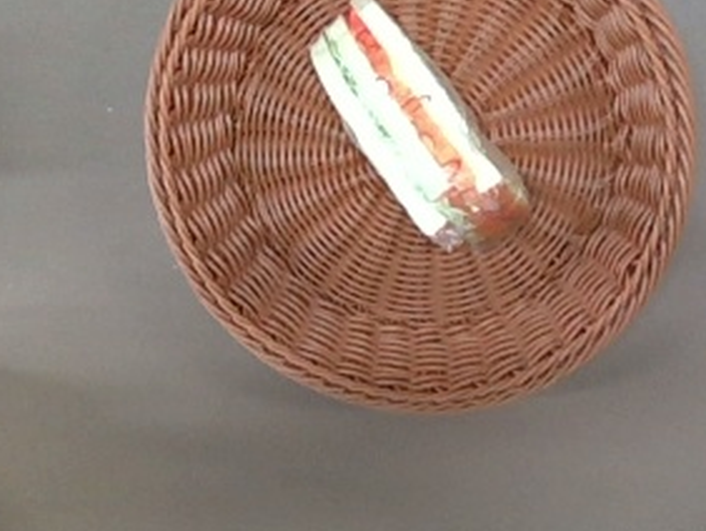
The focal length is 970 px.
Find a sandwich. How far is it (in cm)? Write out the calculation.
Location: (419, 123)
Opposite edges: (368, 159), (455, 92)
Apparent size = √((455 − 368)² + (159 − 92)²) = 110 px
Physical size ≈ 5.3 cm
Depth = focal length × physical size ÷ apparent size = 970 × 5.3 ÷ 110 = 46.7 cm
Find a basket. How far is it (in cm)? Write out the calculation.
Location: (229, 244)
Opposite edges: (146, 135), (694, 135)
Apparent size = 694 − 146 = 548 px
Physical size ≈ 29.1 cm
Depth = focal length × physical size ÷ apparent size = 970 × 29.1 ÷ 548 = 51.5 cm
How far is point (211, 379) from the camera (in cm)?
60.7
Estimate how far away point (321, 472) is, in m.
0.621
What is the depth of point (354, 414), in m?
0.611
